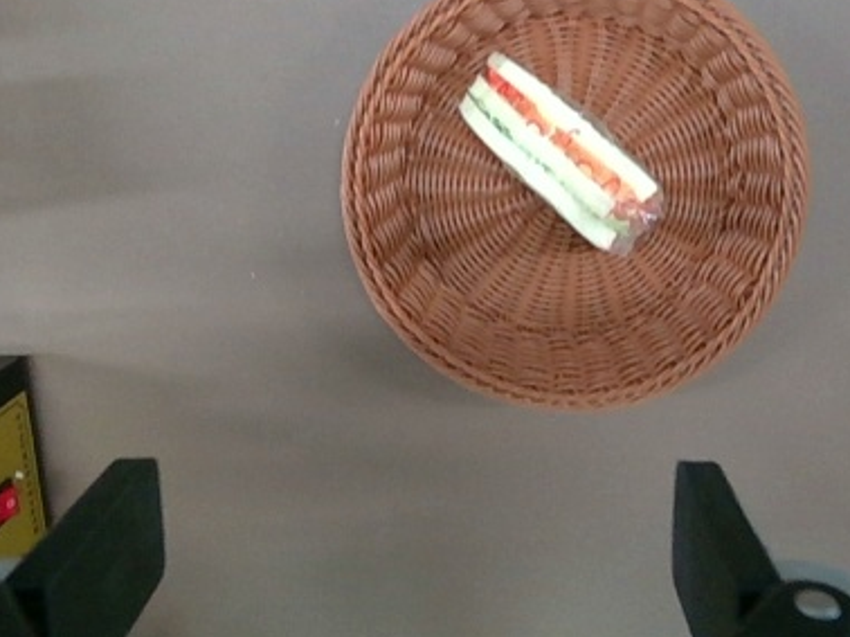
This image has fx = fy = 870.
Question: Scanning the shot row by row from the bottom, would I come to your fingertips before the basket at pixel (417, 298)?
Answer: yes

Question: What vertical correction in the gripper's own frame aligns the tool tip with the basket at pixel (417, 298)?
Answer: down: 8.6 cm

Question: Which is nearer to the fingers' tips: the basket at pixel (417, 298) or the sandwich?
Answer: sandwich

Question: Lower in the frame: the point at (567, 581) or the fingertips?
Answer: the point at (567, 581)

